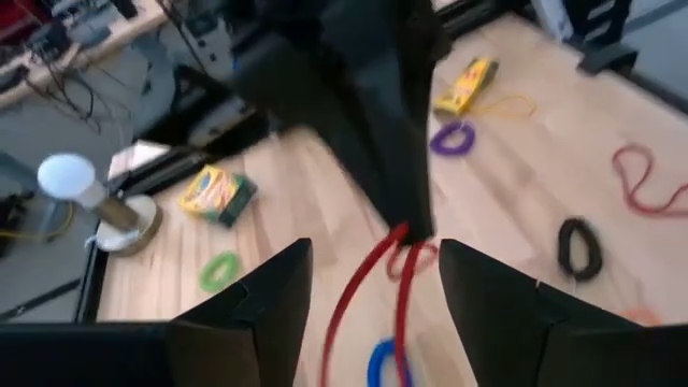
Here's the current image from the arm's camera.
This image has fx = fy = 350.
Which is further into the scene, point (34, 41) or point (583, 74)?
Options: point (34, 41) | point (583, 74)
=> point (34, 41)
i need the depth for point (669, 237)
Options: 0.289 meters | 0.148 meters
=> 0.289 meters
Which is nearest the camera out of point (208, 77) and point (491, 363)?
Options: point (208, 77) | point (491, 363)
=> point (491, 363)
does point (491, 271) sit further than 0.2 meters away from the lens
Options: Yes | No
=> No
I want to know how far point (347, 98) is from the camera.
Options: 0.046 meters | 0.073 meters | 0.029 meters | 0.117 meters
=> 0.117 meters
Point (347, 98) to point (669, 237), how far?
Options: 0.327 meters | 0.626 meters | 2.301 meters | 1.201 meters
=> 0.327 meters
